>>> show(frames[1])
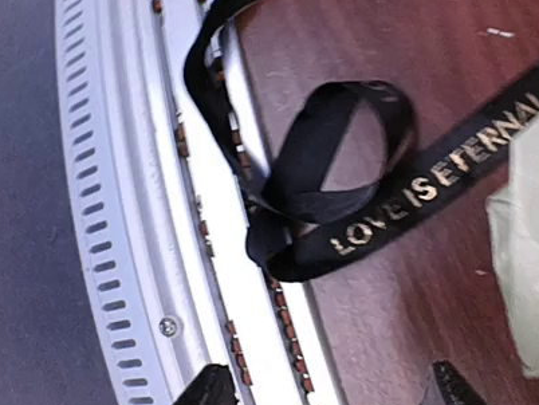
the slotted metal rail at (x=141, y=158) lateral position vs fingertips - 10.0 cm to the left
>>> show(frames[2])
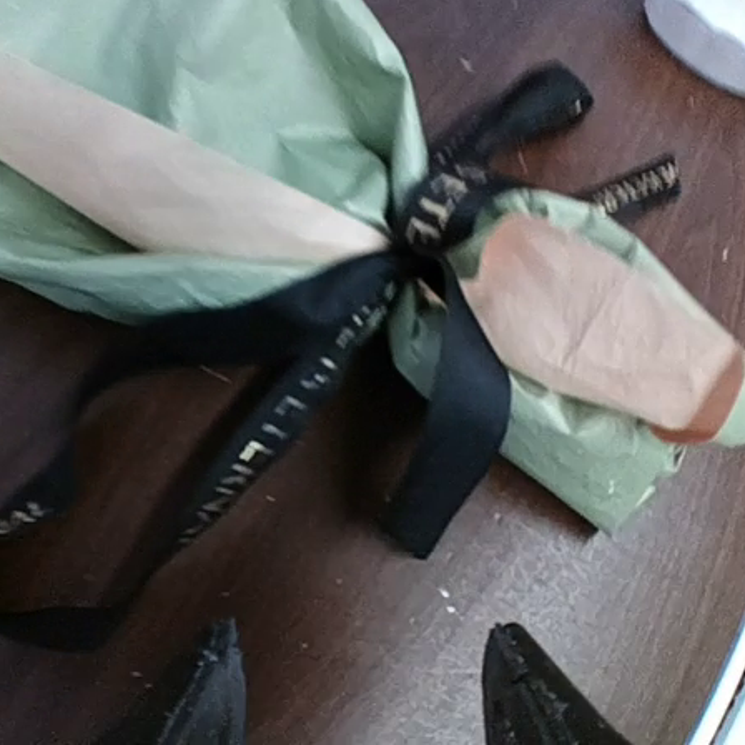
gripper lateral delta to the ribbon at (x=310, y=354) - 1.6 cm to the left
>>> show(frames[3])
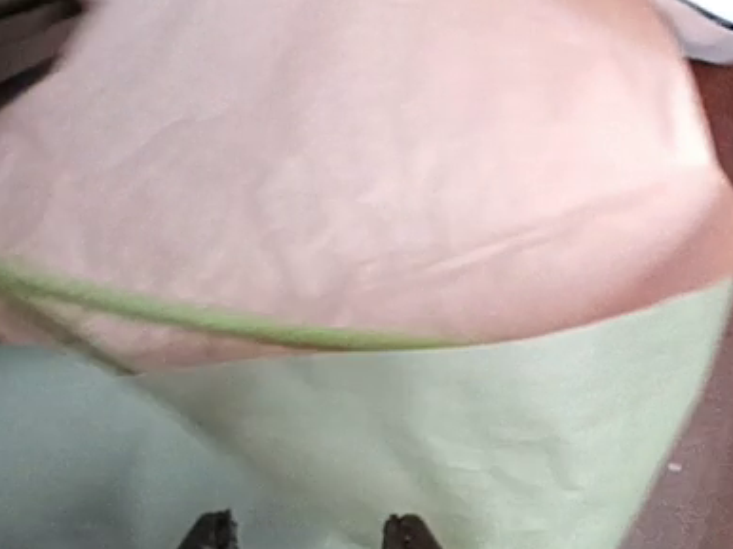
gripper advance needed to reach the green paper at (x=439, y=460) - 7.3 cm
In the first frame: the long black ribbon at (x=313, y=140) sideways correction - 0.6 cm to the left
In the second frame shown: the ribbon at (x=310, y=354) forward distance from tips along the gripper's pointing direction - 9.3 cm
